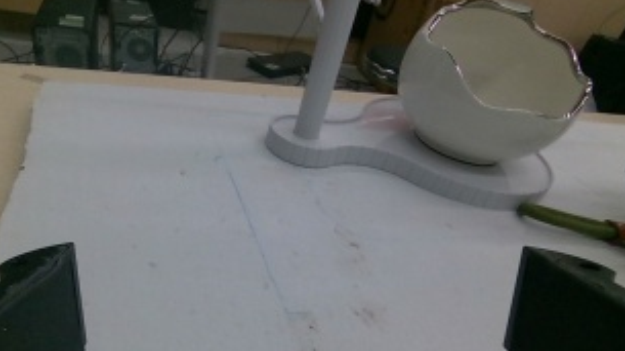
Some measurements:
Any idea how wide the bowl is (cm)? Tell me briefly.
Around 12.6 centimetres across.
